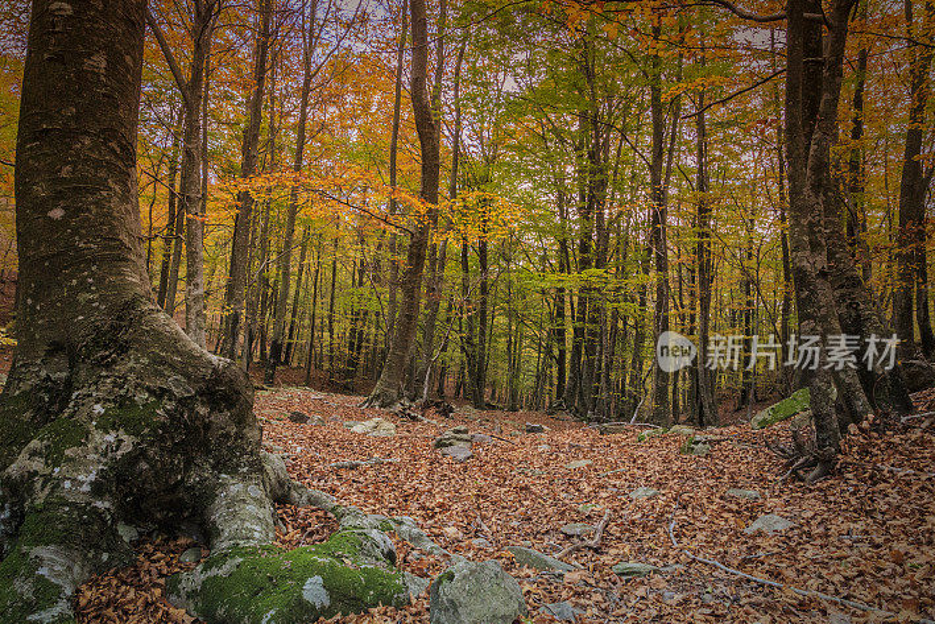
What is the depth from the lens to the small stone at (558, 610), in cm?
333.3
